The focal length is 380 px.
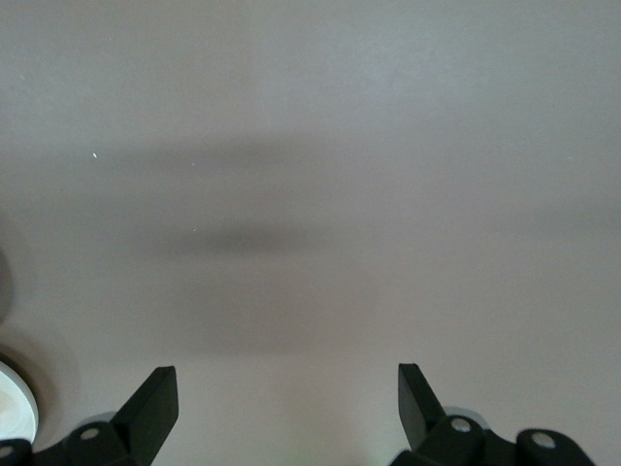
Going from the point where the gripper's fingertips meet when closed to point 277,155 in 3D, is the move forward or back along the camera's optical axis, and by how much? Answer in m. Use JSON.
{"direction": "forward", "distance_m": 0.280}

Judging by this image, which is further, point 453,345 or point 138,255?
point 453,345

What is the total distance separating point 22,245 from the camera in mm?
484

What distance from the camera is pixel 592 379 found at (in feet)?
1.763

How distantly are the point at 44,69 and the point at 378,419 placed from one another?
0.634 m

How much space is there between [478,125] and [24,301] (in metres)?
0.630

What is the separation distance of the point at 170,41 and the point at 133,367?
44.0 cm

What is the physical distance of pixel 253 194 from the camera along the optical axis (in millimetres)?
458

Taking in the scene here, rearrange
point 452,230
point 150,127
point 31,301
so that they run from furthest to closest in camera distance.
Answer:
point 31,301 → point 452,230 → point 150,127

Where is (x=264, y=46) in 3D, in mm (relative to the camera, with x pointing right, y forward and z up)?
(-53, 406, 205)

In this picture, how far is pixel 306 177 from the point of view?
1.479 ft

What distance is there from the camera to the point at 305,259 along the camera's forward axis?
0.485 meters

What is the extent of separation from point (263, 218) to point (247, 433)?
1.145 ft

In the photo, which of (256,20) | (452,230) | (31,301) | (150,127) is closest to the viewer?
(256,20)

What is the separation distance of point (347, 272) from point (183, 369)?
28.0 centimetres

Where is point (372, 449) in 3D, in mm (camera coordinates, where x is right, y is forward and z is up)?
(93, 587, -337)

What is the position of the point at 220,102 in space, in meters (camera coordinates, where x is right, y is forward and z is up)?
(-0.105, 0.425, 0.150)

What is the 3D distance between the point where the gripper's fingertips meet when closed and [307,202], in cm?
31.3

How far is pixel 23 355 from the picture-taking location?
53.8cm

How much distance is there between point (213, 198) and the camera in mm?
461

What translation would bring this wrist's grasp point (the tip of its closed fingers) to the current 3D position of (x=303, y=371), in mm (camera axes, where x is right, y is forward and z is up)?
(-3, 377, -137)

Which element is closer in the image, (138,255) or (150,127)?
(150,127)

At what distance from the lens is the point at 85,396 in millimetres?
561

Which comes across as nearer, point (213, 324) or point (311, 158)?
point (311, 158)

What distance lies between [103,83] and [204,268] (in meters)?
0.246

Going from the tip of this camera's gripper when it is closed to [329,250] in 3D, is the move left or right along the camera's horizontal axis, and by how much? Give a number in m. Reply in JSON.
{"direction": "right", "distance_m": 0.032}

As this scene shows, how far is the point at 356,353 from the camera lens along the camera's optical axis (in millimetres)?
529
